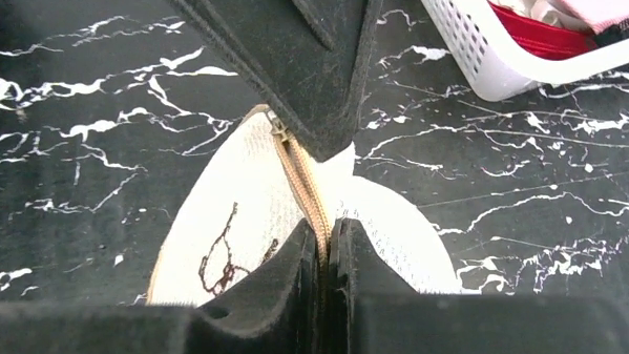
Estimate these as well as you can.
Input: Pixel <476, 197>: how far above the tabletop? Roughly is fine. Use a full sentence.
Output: Measured up from the tabletop, pixel <476, 197> is at 0 cm.
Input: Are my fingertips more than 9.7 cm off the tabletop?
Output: yes
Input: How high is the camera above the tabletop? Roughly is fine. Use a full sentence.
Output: The camera is 31 cm above the tabletop.
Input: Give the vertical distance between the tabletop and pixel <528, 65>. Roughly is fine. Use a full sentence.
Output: Pixel <528, 65> is 10 cm above the tabletop.
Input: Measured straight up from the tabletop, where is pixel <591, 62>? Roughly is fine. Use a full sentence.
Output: Measured up from the tabletop, pixel <591, 62> is at 11 cm.
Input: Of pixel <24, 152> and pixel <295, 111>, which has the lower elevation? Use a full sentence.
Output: The one that's lower is pixel <24, 152>.
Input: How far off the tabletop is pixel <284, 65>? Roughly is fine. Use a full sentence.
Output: Relative to the tabletop, the height of pixel <284, 65> is 20 cm.
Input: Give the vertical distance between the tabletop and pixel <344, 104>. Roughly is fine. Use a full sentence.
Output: Relative to the tabletop, the height of pixel <344, 104> is 19 cm.
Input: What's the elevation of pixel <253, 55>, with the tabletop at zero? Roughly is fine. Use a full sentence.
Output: Relative to the tabletop, the height of pixel <253, 55> is 21 cm.
